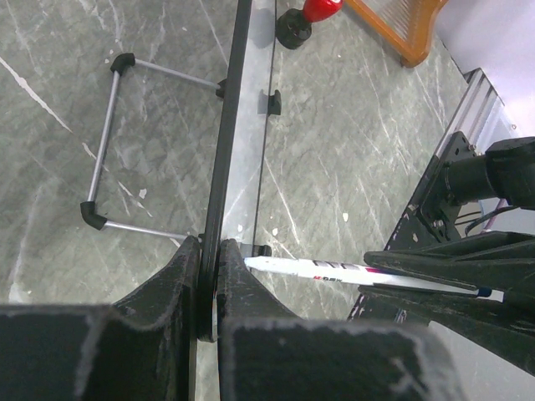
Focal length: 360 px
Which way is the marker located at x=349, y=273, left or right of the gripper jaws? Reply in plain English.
Confirmed: right.
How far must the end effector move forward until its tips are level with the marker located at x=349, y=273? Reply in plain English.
Something like 0.011 m.
